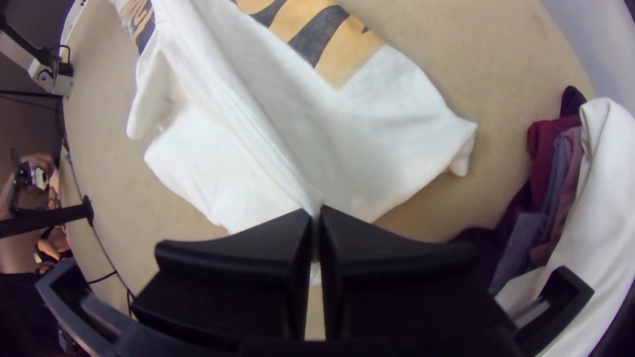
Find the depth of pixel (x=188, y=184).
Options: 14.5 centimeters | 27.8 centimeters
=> 14.5 centimeters
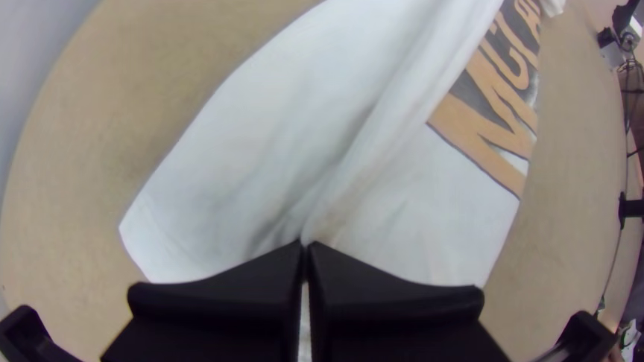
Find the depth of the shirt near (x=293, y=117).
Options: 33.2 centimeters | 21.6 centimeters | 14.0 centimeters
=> 14.0 centimeters
